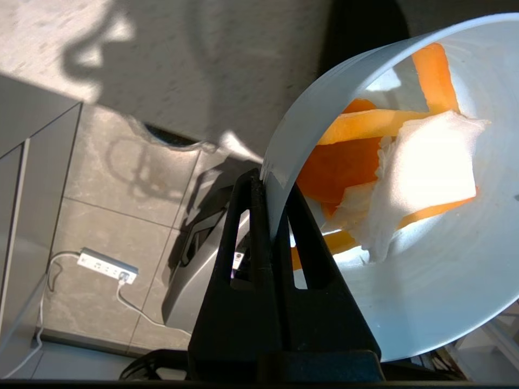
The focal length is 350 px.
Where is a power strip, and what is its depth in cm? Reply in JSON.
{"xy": [93, 260], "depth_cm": 124.7}
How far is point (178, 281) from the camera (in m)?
1.073
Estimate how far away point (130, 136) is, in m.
1.081
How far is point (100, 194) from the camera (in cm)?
116.0
